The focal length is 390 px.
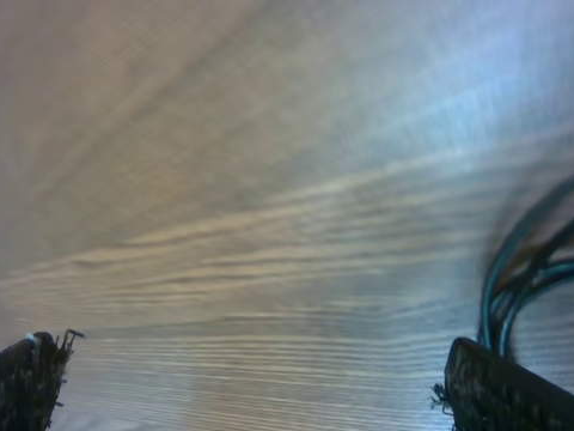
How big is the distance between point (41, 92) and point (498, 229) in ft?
1.196

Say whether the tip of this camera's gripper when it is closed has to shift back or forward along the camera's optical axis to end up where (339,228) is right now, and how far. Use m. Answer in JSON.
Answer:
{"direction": "forward", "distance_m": 0.124}

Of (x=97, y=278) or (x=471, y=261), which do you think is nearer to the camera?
(x=471, y=261)

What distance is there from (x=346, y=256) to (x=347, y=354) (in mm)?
59

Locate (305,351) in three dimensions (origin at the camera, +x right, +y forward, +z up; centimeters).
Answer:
(1.1, 24.3, -8.4)

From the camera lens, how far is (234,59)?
9.06 inches

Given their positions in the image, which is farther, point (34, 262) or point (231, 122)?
point (34, 262)

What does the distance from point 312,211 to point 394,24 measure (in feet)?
0.336

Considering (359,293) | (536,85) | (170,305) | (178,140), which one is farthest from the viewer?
(170,305)

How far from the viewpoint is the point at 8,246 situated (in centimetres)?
40.1

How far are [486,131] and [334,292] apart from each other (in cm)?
11.3

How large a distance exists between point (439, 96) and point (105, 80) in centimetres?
23.8

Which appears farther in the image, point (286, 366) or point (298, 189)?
point (286, 366)

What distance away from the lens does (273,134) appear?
0.746ft

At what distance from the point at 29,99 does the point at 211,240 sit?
0.770 feet

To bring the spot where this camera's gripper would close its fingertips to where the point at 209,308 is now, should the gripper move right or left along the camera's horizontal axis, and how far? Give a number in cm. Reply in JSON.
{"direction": "left", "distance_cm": 4.9}

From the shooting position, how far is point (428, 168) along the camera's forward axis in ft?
0.627

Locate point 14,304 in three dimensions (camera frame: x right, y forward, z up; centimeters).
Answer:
(-31.0, 41.8, -10.2)

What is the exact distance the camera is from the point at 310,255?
0.754ft

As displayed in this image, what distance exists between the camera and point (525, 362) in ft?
0.612

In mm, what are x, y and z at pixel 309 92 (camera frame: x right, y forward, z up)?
(12, 213, 67)

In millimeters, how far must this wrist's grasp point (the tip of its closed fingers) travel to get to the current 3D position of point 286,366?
170

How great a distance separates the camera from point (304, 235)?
0.229 meters

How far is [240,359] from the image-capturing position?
27.0 centimetres

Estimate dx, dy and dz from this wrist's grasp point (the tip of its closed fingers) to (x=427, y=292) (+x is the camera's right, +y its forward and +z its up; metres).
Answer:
(0.078, 0.107, -0.005)

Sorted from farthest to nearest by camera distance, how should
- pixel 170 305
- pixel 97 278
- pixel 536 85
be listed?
pixel 97 278
pixel 170 305
pixel 536 85

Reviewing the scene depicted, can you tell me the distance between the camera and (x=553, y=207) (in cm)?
17.1
